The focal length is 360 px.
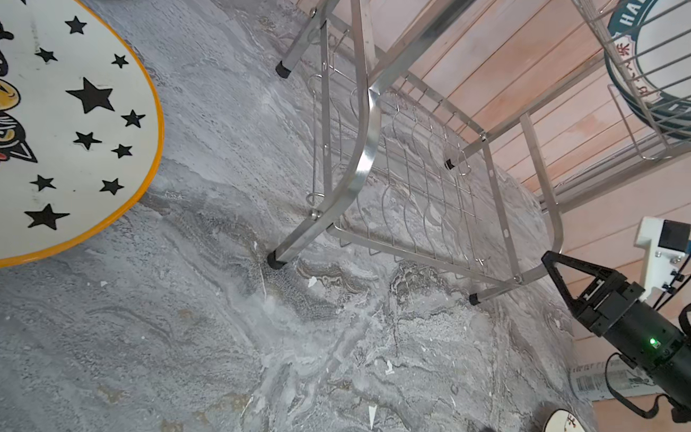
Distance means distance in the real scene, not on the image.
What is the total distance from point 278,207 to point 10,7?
0.219m

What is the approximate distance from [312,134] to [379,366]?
0.260 m

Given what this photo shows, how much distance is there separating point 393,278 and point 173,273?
0.232 meters

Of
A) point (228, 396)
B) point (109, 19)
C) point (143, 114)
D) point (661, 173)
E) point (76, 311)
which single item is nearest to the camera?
point (76, 311)

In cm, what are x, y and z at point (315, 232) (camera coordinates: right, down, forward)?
(-2.3, 1.4, 29.6)

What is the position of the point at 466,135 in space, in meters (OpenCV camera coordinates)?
(0.249, -0.151, 0.714)

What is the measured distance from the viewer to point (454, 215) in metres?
0.565

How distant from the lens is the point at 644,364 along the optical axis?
0.327 meters

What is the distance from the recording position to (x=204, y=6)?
42.5 centimetres

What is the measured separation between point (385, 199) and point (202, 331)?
27.1 cm

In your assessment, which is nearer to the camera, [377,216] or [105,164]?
[105,164]

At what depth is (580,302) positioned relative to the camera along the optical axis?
0.365 metres

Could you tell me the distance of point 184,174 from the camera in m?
0.326

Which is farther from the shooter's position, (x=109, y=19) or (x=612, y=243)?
(x=612, y=243)

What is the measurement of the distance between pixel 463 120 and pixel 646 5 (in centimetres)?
39.4

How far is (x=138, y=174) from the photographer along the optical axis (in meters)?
0.280

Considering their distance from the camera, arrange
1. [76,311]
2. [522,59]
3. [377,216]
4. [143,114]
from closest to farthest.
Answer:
1. [76,311]
2. [143,114]
3. [377,216]
4. [522,59]

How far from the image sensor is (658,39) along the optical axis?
12.20 inches

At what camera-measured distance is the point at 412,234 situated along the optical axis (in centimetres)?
47.7

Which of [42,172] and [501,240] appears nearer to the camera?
[42,172]

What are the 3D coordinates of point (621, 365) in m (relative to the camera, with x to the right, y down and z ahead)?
(0.461, 0.232, 0.521)

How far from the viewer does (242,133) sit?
1.245 ft

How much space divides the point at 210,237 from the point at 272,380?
4.76 inches
